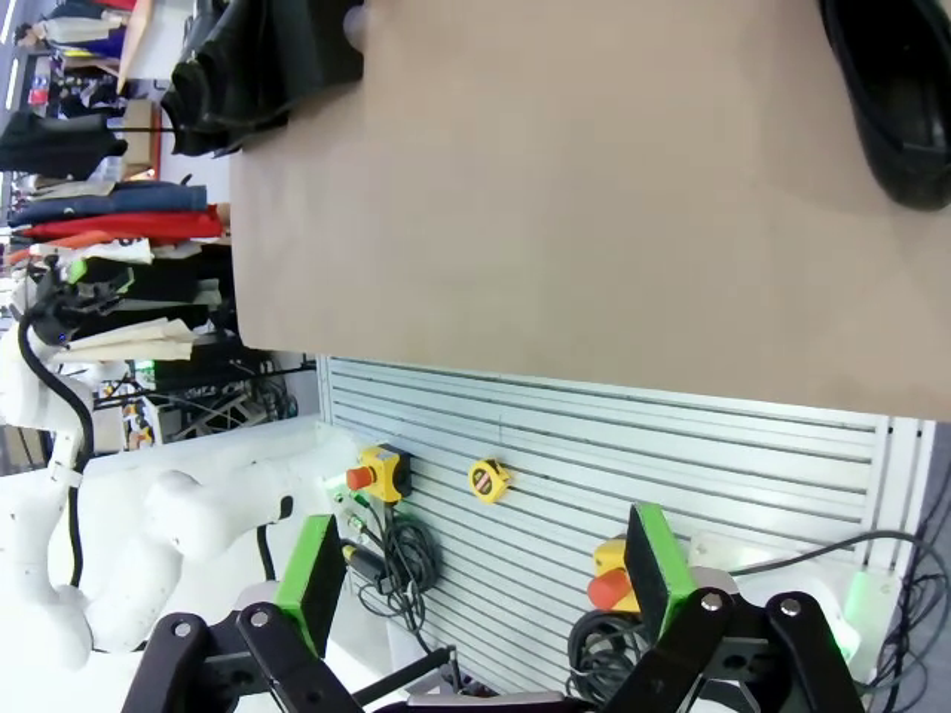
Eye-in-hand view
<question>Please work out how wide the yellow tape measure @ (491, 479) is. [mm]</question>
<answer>58 mm</answer>
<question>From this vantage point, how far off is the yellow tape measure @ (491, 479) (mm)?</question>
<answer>741 mm</answer>
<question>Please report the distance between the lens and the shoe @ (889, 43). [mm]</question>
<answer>197 mm</answer>
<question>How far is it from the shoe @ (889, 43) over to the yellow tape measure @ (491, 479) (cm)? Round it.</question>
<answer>67 cm</answer>
